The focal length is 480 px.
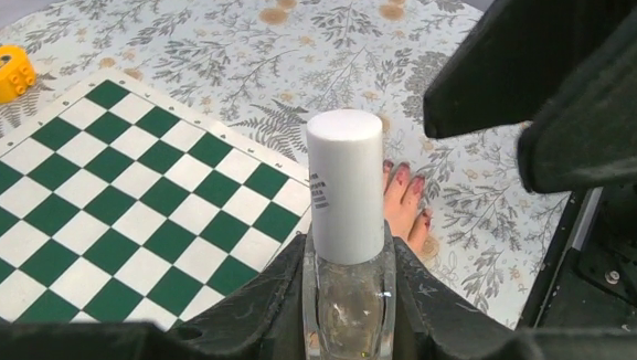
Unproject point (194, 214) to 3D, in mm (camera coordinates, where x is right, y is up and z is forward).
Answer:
(-123, -35, 489)

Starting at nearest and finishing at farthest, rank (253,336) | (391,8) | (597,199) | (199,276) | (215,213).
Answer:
(253,336), (199,276), (215,213), (597,199), (391,8)

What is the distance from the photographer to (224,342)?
6.9cm

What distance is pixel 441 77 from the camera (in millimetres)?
117

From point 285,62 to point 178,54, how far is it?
137mm

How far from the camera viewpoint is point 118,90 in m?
0.581

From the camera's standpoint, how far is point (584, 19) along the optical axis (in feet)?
0.389

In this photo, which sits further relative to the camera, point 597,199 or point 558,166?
point 597,199

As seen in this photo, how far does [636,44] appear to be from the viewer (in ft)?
0.243

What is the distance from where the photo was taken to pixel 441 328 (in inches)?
3.00

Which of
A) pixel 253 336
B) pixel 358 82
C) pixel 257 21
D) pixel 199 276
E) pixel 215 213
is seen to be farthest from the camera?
pixel 257 21

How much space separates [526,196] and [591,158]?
0.502 meters

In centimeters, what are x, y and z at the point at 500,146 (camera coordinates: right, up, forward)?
(23.1, 4.3, 58.4)

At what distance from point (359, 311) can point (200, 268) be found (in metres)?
0.376

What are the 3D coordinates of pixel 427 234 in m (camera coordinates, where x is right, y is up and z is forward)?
(0.114, -0.057, 0.485)

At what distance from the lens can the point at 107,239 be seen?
46.6 centimetres

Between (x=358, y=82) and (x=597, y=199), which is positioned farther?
(x=358, y=82)

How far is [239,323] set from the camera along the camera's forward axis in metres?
0.081

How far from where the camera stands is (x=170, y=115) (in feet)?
1.852

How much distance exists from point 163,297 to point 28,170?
0.205m

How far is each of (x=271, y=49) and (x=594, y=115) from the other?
0.608 meters

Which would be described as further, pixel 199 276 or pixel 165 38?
pixel 165 38

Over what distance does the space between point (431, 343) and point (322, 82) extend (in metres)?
0.574
